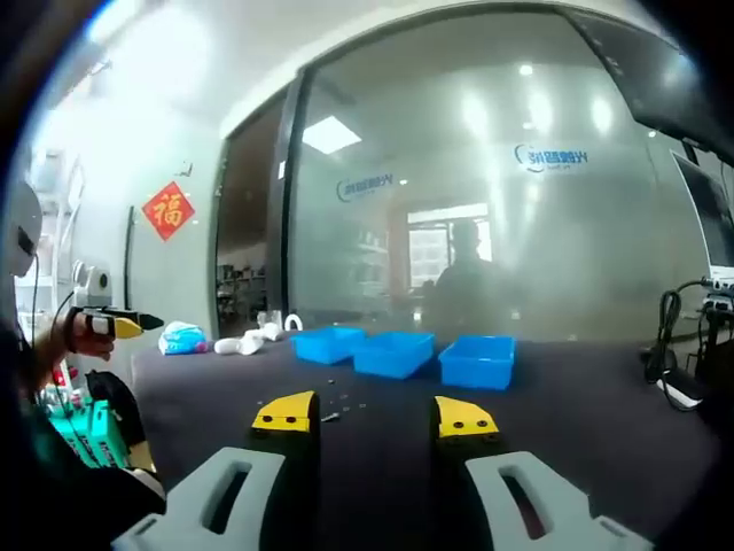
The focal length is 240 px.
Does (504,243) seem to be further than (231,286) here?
No

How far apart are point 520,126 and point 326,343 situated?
804 millimetres

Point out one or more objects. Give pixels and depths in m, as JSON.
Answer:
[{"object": "bins", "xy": [396, 352], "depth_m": 0.403}]

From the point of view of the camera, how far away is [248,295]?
57.41 inches

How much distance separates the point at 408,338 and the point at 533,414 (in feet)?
1.164

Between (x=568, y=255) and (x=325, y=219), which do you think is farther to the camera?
(x=325, y=219)

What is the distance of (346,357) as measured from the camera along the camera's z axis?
1.733 ft

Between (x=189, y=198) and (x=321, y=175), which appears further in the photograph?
(x=189, y=198)

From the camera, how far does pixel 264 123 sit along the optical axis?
126.6 cm

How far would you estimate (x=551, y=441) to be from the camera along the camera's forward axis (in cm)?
16.1

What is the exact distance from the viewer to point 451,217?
0.663 m

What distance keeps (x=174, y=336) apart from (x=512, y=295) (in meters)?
0.893

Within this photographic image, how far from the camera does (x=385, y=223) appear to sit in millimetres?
773

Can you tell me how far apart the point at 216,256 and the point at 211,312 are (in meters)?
0.422

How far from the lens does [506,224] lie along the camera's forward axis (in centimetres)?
58.4

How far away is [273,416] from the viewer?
3.17 inches

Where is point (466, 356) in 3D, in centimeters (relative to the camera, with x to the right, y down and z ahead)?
(17.8, 15.2, 46.5)

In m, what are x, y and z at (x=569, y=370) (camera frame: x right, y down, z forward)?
(0.337, 0.156, 0.315)
